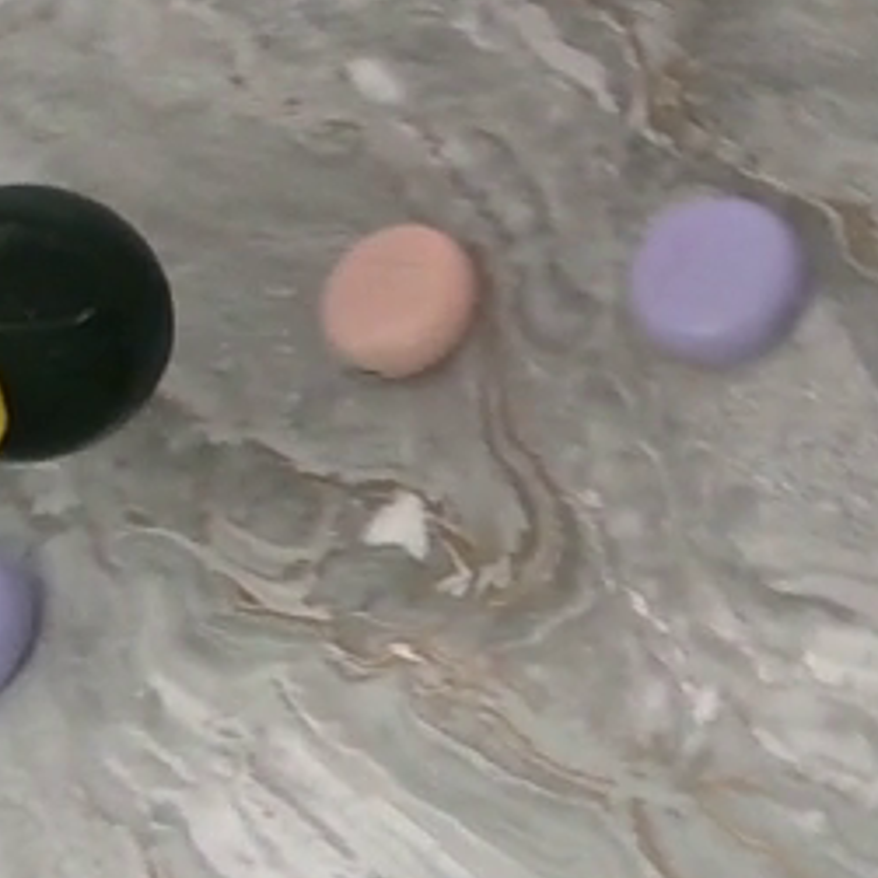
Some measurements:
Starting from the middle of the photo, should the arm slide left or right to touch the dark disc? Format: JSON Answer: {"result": "left"}
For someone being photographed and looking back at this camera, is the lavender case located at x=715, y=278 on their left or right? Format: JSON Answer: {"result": "left"}
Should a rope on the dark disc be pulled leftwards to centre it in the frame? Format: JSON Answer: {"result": "no"}
